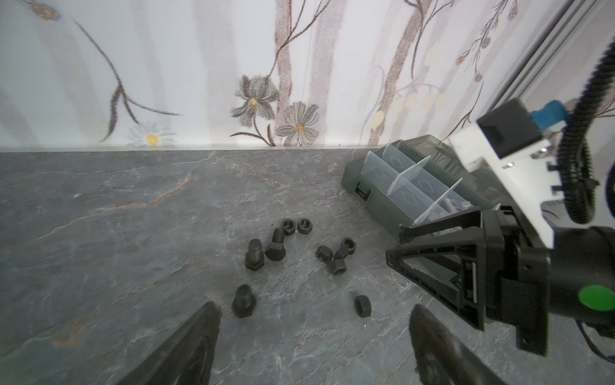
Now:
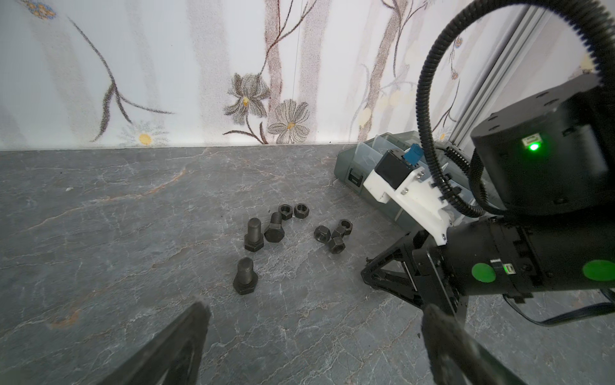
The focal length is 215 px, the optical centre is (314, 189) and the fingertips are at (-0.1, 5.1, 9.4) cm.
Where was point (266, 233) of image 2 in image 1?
[268, 252]
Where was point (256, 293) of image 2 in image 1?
[254, 316]
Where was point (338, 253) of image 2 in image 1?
[340, 275]
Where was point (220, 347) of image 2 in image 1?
[216, 374]
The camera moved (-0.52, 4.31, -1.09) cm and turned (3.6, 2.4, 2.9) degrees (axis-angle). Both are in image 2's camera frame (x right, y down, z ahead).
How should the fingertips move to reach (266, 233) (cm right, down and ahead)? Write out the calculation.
Same point in image 1: (268, 252)
Lens distortion: small
Without the rotation = (268, 252) rotated by (-3.6, -2.4, -2.9) degrees = (261, 270)
Shift in y = 270 - 233 = 37 px
Pixels from centre = 270 - 189 = 81 px
Depth = (focal length * move down - pixels from centre * move ahead) / shift = (215 * 4.31 - 81 * (-1.09)) / 37 = (926.65 - (-88.29)) / 37 = 1014.94 / 37 = 27.4 cm
Right of the camera: about -6.1 cm
Down from the camera: about 5.2 cm
Offset = (right, down, depth) - fingertips = (-6.1, 5.2, 27.4) - (-0.1, 5.1, 9.4) = (-6.0, 0.1, 18.0) cm
If I closed now, would that point be between the fingertips? no
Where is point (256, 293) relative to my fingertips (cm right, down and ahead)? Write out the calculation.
Same point in image 1: (254, 316)
Lens distortion: small
Without the rotation = (254, 316) rotated by (-3.6, -2.4, -2.9) degrees = (249, 340)
Shift in y = 340 - 293 = 47 px
Pixels from centre = 340 - 189 = 151 px
Depth = (focal length * move down - pixels from centre * move ahead) / shift = (215 * 4.31 - 151 * (-1.09)) / 47 = (926.65 - (-164.59)) / 47 = 1091.24 / 47 = 23.2 cm
Right of the camera: about -6.3 cm
Down from the camera: about 10.4 cm
Offset = (right, down, depth) - fingertips = (-6.3, 10.4, 23.2) - (-0.1, 5.1, 9.4) = (-6.2, 5.3, 13.8) cm
If I closed now, would that point be between the fingertips? no
